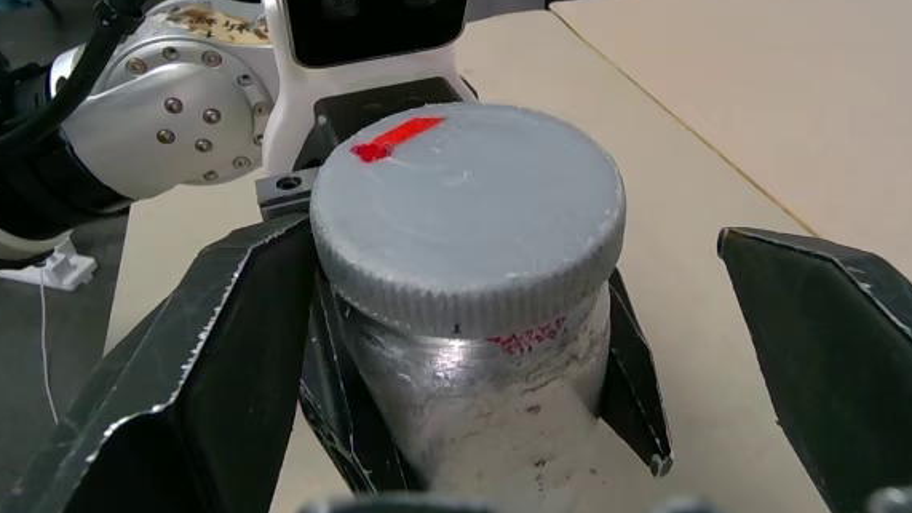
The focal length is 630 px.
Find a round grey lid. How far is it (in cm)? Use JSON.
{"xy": [471, 221], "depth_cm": 8.5}
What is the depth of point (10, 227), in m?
0.218
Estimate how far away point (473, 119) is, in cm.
11.0
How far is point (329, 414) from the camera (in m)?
0.100
